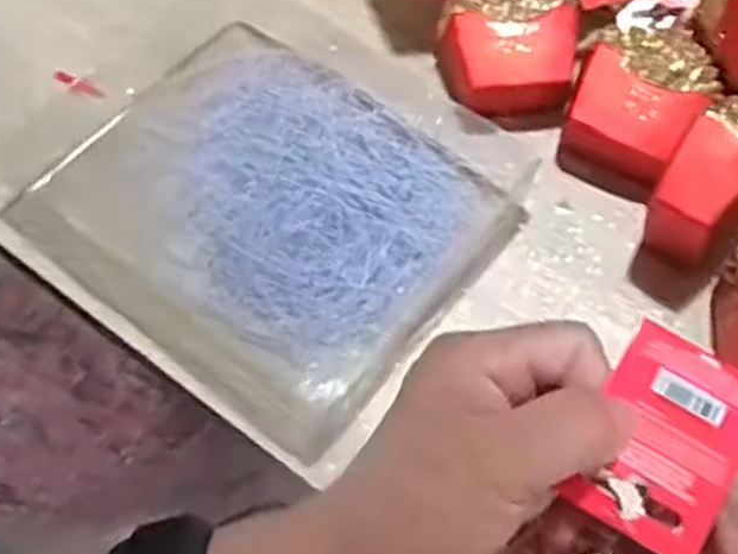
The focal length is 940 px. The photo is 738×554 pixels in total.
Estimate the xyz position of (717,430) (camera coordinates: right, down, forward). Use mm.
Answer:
(104, 46, 275)

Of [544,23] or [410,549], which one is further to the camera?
[544,23]

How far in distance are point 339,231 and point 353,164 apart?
3.9 cm

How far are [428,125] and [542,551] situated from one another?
258 millimetres

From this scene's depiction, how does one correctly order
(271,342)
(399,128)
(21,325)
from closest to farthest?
(271,342) < (399,128) < (21,325)

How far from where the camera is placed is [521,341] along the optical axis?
0.923 feet

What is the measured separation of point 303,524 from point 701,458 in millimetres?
119

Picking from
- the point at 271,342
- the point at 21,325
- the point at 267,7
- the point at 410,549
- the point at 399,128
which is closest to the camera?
the point at 410,549

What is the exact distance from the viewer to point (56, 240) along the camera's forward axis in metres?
0.502

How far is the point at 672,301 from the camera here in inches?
18.43

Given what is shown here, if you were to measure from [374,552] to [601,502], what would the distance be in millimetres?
69

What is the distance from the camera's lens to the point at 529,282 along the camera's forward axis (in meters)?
0.470

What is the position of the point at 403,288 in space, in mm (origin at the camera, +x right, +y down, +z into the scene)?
(17, 5, 455)

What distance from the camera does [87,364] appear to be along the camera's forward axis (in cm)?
93.3

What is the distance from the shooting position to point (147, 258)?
1.582 ft

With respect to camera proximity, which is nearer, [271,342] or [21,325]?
[271,342]

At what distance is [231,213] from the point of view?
1.565 feet

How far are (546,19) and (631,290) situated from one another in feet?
0.502

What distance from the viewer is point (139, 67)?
53.0 centimetres

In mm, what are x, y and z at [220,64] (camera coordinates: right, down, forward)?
(-83, -119, 533)

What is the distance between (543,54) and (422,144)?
0.268 ft

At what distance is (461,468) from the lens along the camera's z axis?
0.257 m

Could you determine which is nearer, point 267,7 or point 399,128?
point 399,128
